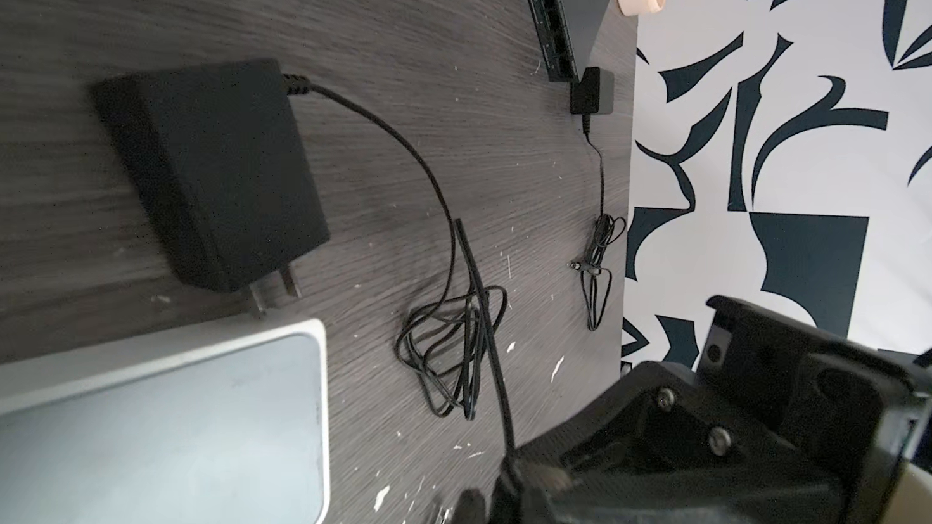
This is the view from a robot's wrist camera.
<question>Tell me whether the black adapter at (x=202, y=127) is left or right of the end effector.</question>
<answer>left</answer>
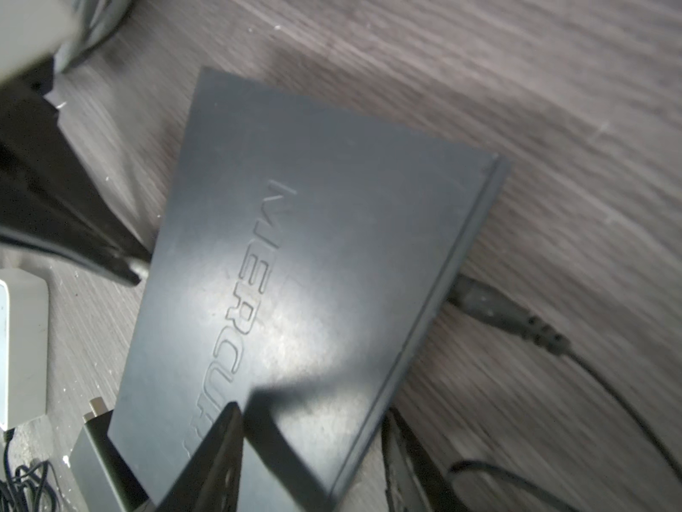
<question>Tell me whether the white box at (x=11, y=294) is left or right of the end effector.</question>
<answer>left</answer>
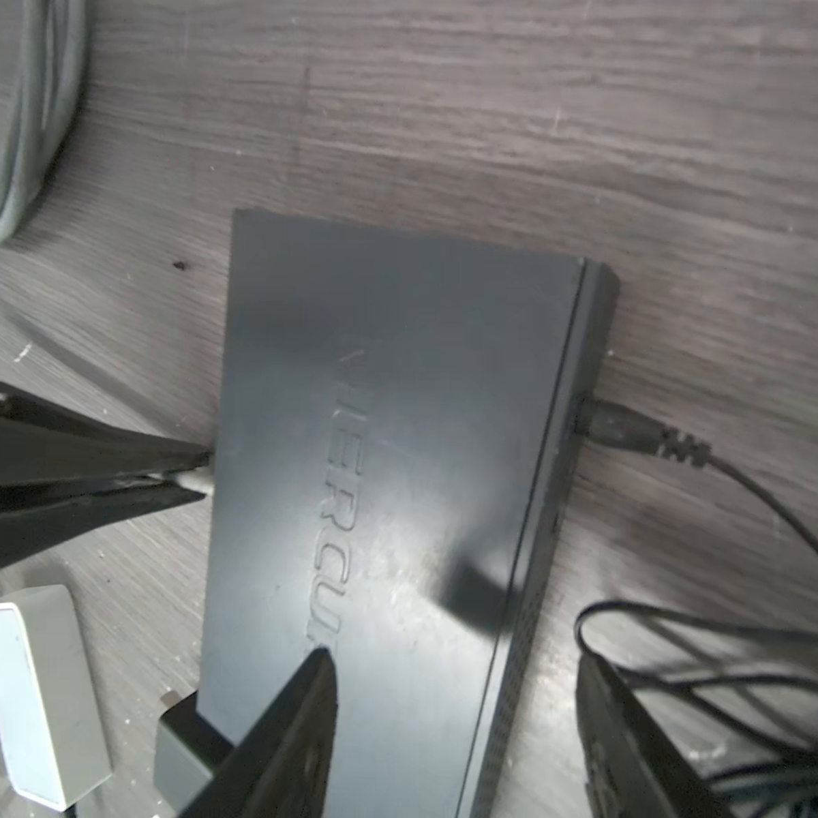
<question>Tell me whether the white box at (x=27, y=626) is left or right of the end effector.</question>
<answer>left</answer>
